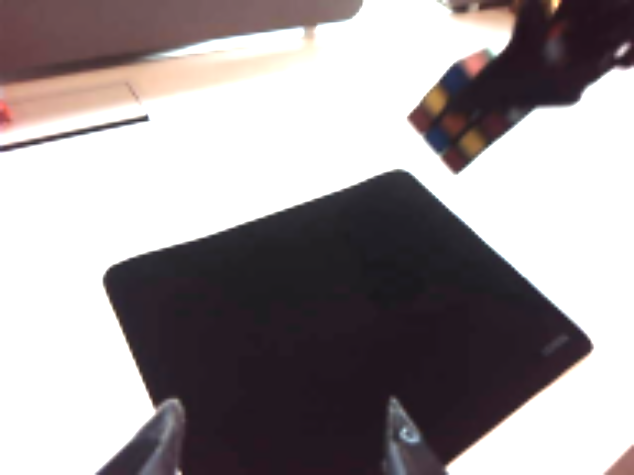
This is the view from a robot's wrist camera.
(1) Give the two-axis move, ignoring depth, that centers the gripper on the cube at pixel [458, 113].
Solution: 3.9 inches right; 0.1 inches up
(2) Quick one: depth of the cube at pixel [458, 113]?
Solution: approx. 12.4 inches
